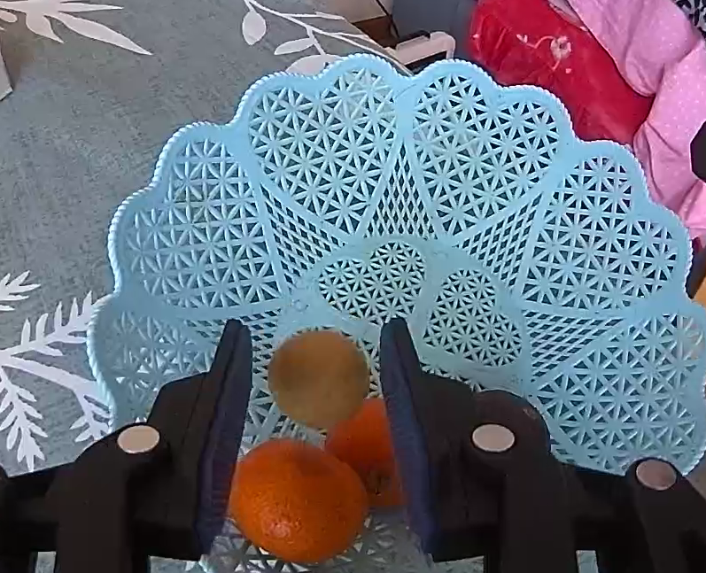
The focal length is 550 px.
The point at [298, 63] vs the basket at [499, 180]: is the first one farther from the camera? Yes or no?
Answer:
yes
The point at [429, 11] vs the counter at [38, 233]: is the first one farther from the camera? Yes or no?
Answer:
yes
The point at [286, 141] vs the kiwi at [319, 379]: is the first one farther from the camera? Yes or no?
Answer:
yes
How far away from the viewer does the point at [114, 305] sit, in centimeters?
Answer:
Around 16.3 cm.
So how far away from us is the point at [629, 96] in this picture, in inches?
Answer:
Approximately 42.5 in.
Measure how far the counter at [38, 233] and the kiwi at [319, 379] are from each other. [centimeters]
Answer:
approx 15.1 cm
